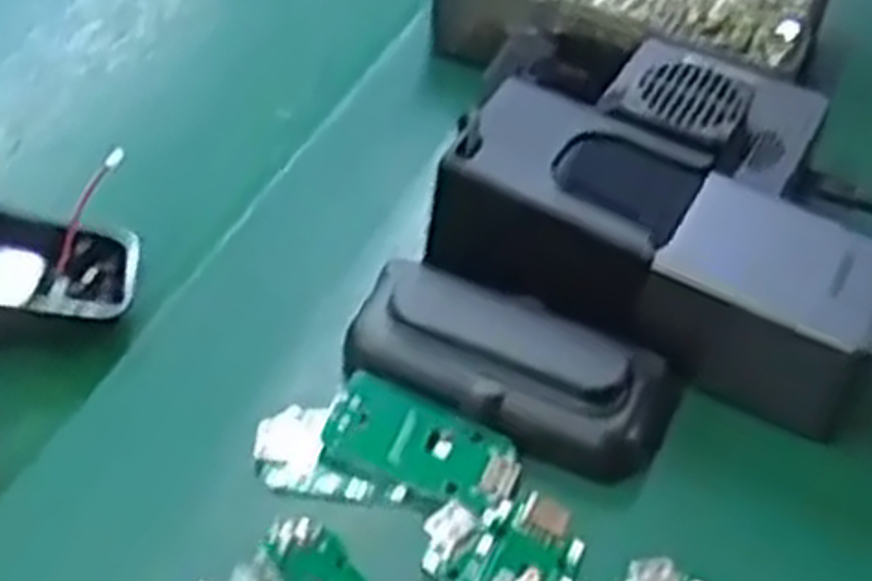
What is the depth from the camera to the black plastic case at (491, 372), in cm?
43.5
